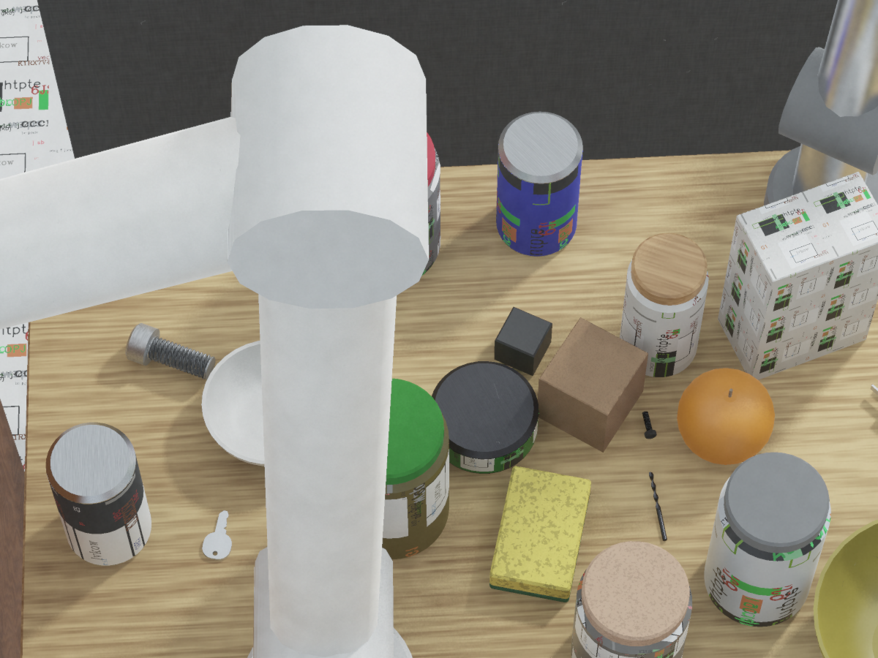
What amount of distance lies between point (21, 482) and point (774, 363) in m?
0.904

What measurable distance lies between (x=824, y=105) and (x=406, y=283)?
773 millimetres

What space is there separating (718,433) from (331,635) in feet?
1.300

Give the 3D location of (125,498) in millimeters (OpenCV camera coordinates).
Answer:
(-230, 124, 1938)

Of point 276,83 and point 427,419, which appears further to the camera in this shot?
point 427,419

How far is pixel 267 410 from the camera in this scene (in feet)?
4.973

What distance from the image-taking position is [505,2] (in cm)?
240.6

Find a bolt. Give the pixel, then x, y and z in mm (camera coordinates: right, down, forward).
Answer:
(648, 426), at (164, 76, 2070)

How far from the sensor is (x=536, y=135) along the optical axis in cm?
206.3

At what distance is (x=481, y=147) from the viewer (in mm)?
2620

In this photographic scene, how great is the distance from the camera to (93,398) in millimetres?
2092

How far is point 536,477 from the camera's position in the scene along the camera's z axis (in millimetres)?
2030

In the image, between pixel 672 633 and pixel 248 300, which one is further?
pixel 248 300

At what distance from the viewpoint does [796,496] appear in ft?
6.180

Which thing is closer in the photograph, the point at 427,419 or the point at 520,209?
the point at 427,419

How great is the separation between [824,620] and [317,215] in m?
0.831

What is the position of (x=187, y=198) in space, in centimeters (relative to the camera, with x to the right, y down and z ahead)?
(-12.3, -6.4, 129.8)

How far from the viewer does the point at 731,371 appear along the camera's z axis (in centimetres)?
203.3
